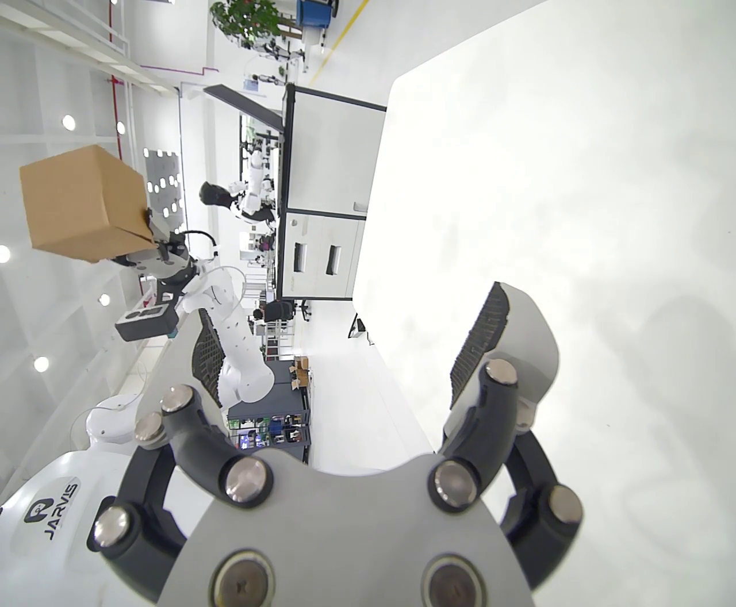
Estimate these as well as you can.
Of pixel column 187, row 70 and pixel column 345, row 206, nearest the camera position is pixel column 345, row 206.
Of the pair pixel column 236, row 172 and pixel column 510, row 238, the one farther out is pixel column 236, row 172.
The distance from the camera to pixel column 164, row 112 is five hundred fifty-four centimetres.
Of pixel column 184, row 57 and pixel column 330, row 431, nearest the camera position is pixel column 330, row 431.
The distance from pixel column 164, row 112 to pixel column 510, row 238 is seven hundred sixty-seven centimetres.
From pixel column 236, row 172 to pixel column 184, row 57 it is two hundred forty-eight centimetres.
